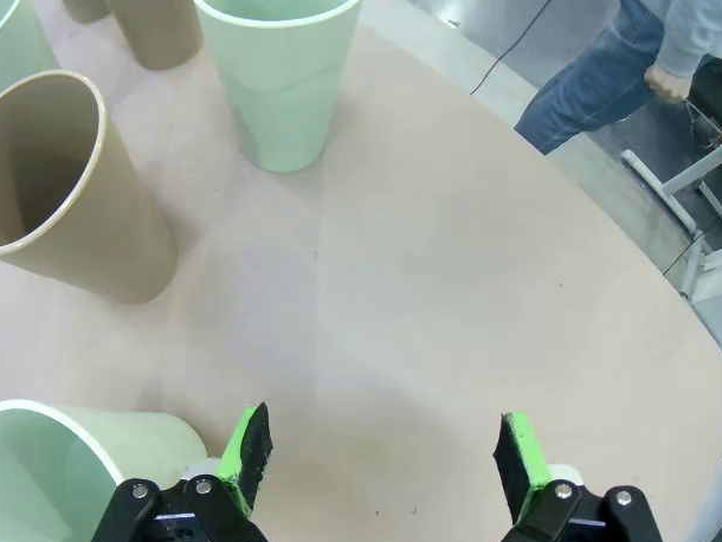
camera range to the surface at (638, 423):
305 mm
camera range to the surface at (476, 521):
268 mm
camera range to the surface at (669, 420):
310 mm
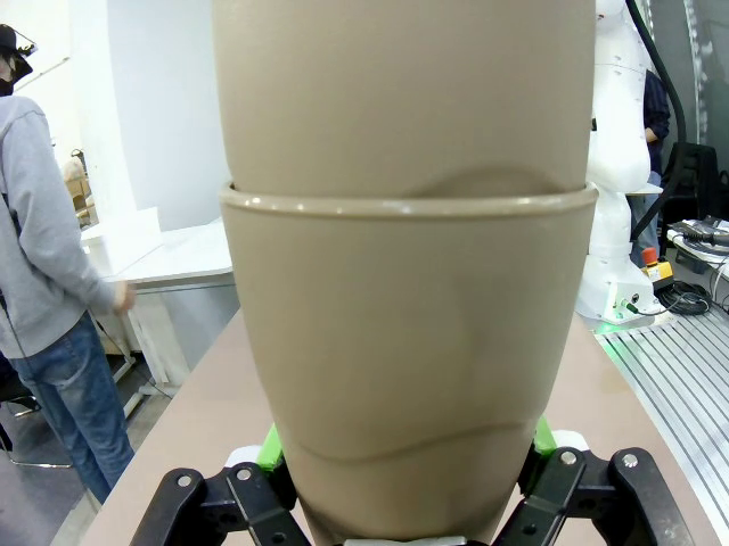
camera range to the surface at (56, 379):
788 mm
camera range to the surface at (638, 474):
75 mm
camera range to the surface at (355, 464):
79 mm
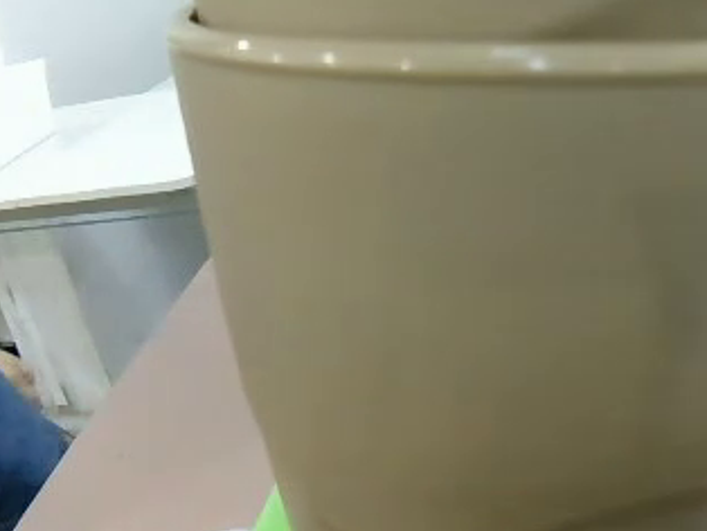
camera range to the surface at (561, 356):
63 mm
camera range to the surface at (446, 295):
62 mm
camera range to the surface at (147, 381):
626 mm
